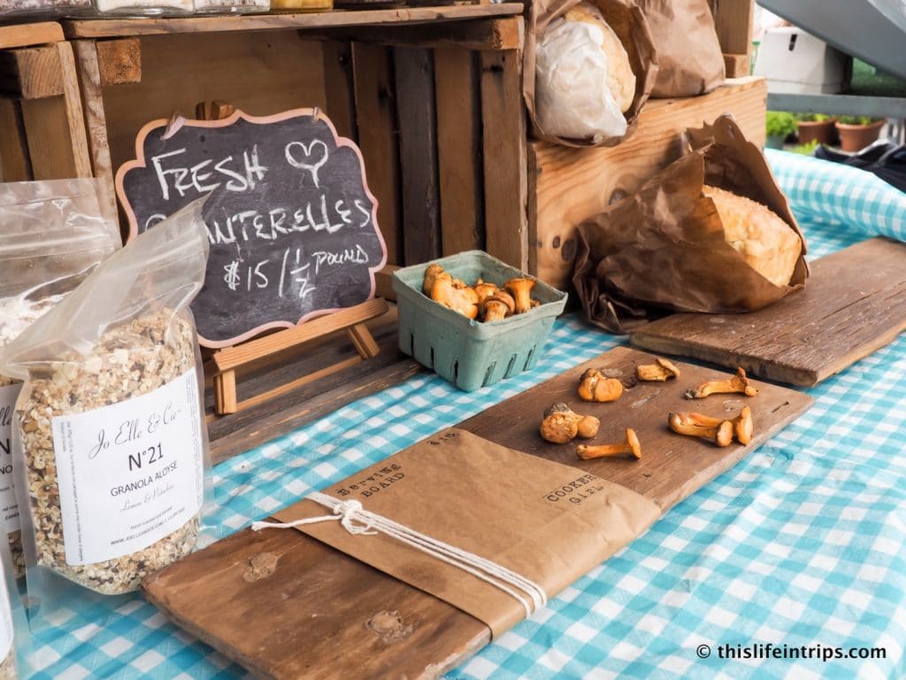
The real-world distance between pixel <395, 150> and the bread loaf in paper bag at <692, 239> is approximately 0.32 m.
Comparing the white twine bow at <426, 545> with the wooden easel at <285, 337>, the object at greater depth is the wooden easel.
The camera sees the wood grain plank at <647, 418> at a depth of 1.10 m.
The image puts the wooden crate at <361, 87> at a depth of 1.40 m.
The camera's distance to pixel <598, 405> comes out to 1.12 m.
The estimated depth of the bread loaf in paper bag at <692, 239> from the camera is 1.29 m.
